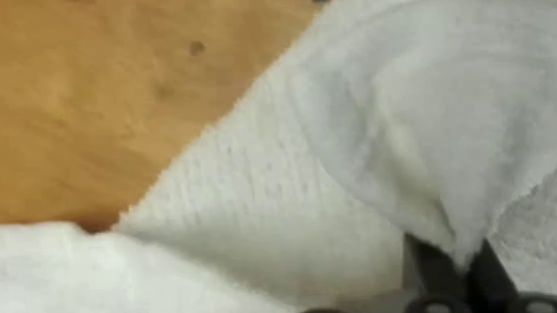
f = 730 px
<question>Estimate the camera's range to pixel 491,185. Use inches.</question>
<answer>6.3 inches</answer>
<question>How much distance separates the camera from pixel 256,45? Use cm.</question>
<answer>25.1 centimeters</answer>
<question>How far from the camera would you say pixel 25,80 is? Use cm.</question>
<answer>27.7 centimeters</answer>
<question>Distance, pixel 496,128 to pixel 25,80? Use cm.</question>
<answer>18.3 centimeters</answer>
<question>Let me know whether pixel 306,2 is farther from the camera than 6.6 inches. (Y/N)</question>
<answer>Y</answer>
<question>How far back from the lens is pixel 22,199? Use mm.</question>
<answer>282 millimeters</answer>
